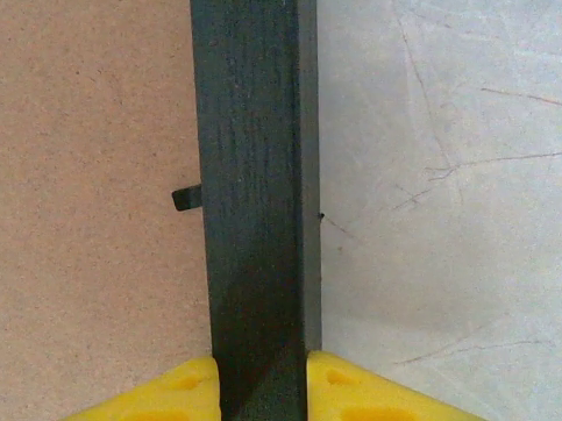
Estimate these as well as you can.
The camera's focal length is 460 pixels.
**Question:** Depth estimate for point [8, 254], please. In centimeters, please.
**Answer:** around 12.6 cm

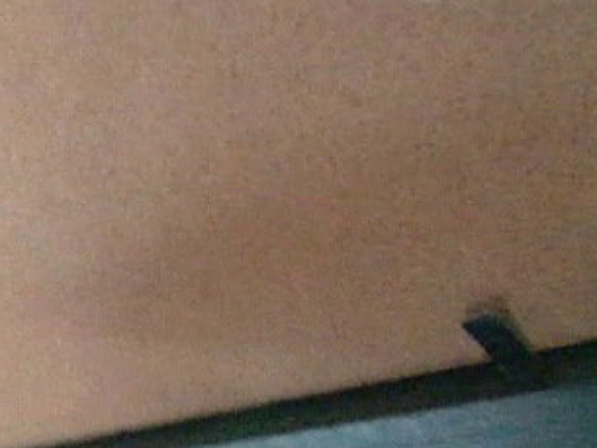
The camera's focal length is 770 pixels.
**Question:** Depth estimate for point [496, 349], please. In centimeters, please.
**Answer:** around 10.1 cm

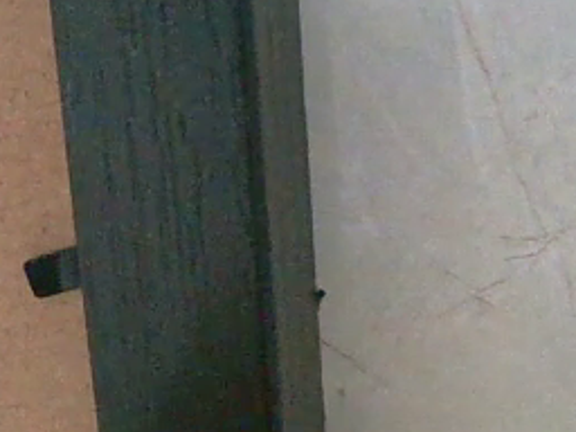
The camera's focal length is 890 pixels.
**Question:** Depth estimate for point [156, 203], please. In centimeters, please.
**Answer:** around 8.2 cm

